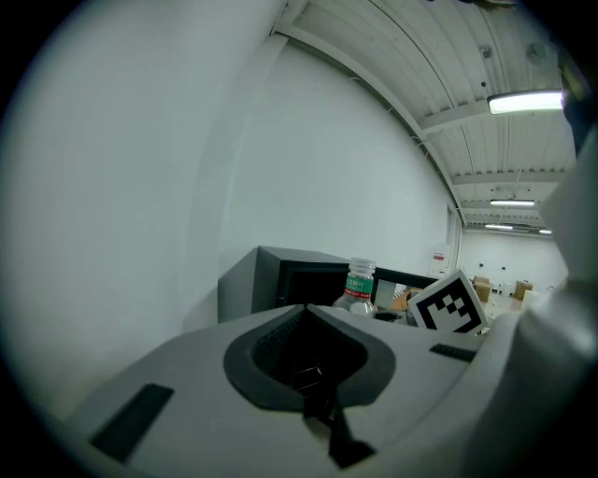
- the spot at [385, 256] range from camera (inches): 47.0
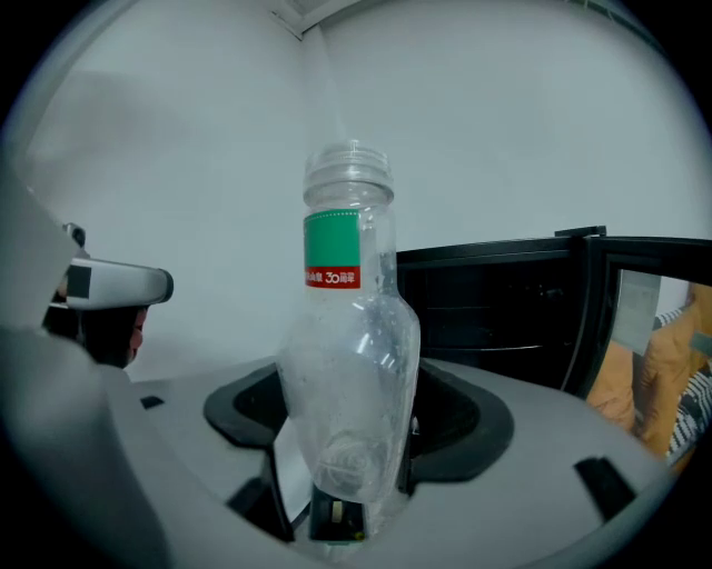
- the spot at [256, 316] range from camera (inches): 16.4
